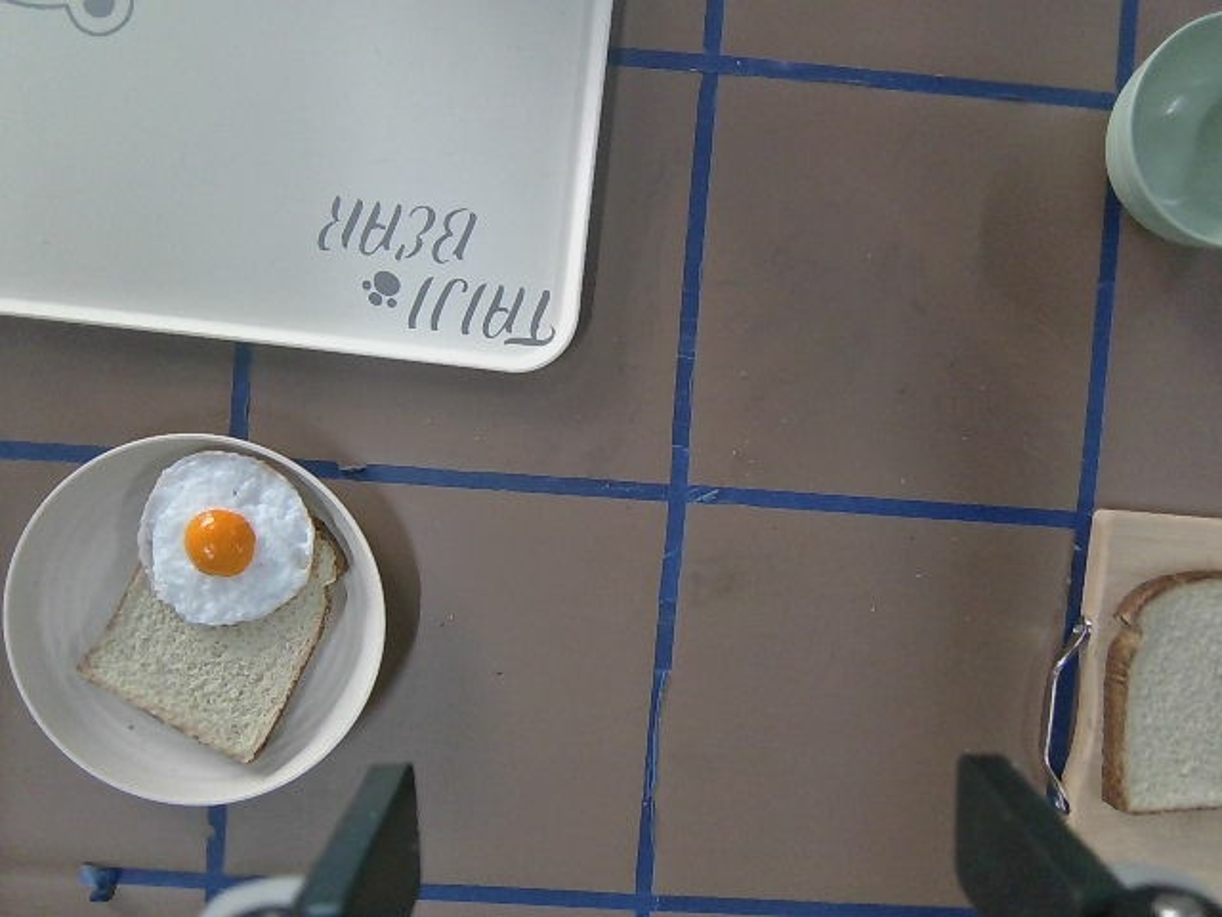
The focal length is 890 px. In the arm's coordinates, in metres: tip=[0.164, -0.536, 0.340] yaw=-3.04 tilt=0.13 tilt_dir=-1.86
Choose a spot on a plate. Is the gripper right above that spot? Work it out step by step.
Plate: at (73, 558)
Going straight down, the gripper lands at: (610, 565)
Gap right in the picture ≈ -0.289 m
Gap up in the picture ≈ 0.014 m
Picture right, in the arm's axes = (cos(yaw), sin(yaw)) = (cos(-3.04), sin(-3.04)) = (-0.995, -0.101)
Picture up, in the arm's axes = (-sin(yaw), cos(yaw)) = (0.101, -0.995)
Move = gap right × picture right + gap up × picture up = -0.289 × (-0.995, -0.101) + 0.014 × (0.101, -0.995) = (0.289, 0.015) m
New position = tip + move = (0.164, -0.536) + (0.289, 0.015) = (0.453, -0.521) m
Length of the move = √(0.289² + 0.015²) = 0.289 m
Lined up (within 0.02 m)? 0.289 ≥ 0.02, so no
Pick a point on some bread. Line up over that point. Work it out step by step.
Bread: at (1165, 654)
Going straight down, the gripper lands at: (610, 565)
Gap right in the picture ≈ 0.306 m
Gap up in the picture ≈ -0.056 m
Picture right, in the arm's axes = (cos(yaw), sin(yaw)) = (cos(-3.04), sin(-3.04)) = (-0.995, -0.101)
Picture up, in the arm's axes = (-sin(yaw), cos(yaw)) = (0.101, -0.995)
Move = gap right × picture right + gap up × picture up = 0.306 × (-0.995, -0.101) + (-0.056) × (0.101, -0.995) = (-0.310, 0.025) m
New position = tip + move = (0.164, -0.536) + (-0.310, 0.025) = (-0.146, -0.511) m
Length of the move = √((-0.310)² + 0.025²) = 0.311 m
Lined up before the move (within 0.02 m)? 0.311 ≥ 0.02, so no
